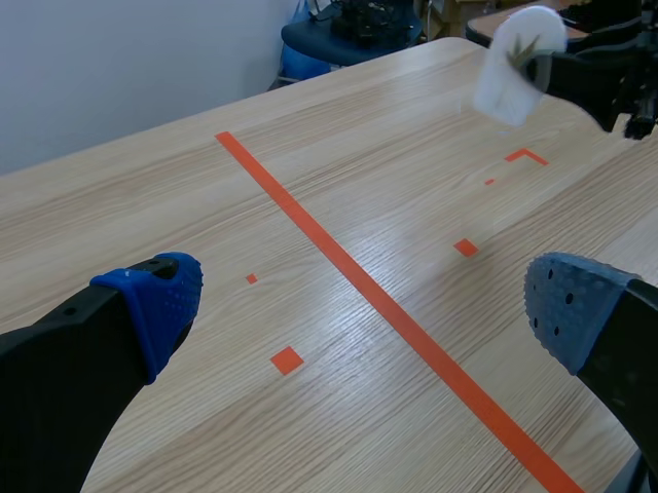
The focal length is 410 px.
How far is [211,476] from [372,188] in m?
0.328

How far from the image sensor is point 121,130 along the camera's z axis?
1038 mm

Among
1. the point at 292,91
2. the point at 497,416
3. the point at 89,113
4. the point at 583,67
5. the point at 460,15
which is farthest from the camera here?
the point at 460,15

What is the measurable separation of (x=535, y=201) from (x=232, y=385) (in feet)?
1.256

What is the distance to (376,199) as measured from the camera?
0.456 metres

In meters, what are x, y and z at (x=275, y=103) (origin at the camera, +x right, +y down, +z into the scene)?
(-0.083, -0.221, 0.586)

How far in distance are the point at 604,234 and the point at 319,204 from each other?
1.021 feet

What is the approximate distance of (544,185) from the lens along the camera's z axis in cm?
48.5

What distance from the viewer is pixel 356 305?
1.188 ft

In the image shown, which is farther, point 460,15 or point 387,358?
point 460,15

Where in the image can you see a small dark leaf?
[525, 52]

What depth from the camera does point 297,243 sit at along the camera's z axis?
0.409 m

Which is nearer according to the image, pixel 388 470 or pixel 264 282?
pixel 388 470

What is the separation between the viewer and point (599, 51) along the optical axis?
0.854ft

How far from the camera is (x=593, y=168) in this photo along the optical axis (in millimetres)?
511

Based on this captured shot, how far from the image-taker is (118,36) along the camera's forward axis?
3.097ft

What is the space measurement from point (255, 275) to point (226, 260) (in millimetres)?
35

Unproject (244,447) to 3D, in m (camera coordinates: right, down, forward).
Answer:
(-0.062, 0.135, 0.282)
